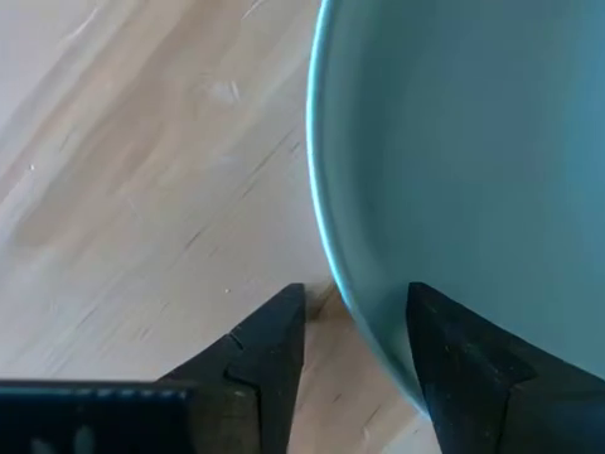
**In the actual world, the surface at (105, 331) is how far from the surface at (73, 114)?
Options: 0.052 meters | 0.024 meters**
0.052 meters

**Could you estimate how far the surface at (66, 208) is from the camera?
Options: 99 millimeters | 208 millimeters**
99 millimeters

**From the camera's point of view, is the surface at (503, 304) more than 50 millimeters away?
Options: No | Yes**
Yes

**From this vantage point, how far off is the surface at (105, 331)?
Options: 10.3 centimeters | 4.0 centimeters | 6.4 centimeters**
10.3 centimeters

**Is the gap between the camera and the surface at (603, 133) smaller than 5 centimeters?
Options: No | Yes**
No

